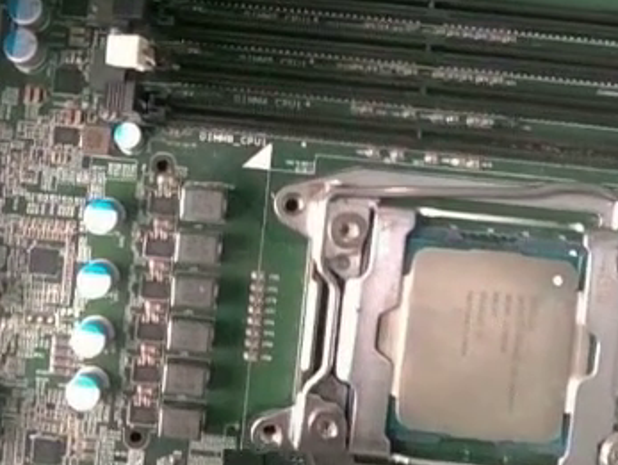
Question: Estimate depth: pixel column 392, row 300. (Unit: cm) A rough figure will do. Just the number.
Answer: 17

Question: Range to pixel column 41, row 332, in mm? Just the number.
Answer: 168

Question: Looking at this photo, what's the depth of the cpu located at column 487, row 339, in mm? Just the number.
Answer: 172

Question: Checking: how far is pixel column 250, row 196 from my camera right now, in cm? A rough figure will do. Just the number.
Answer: 17

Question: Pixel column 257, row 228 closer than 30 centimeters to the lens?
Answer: Yep

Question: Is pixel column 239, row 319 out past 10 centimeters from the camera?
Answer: Yep

